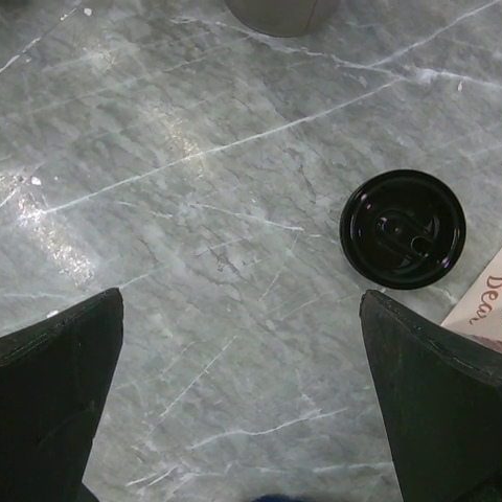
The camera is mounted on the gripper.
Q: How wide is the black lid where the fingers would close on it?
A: 91 mm.
